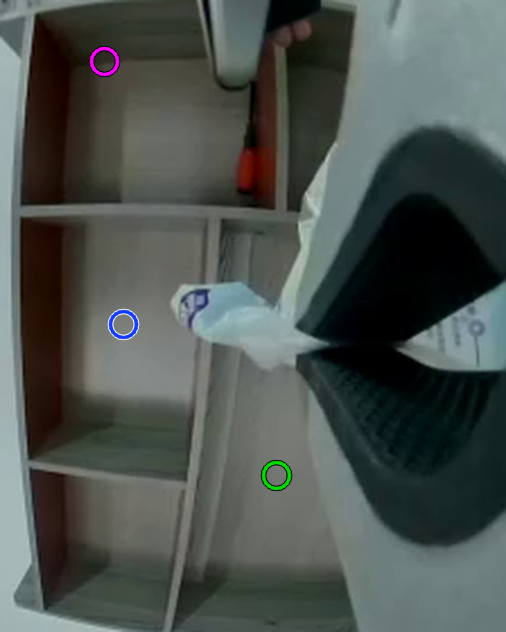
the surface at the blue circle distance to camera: 457 mm
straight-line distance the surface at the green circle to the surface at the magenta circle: 682 mm
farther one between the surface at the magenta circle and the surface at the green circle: The surface at the green circle
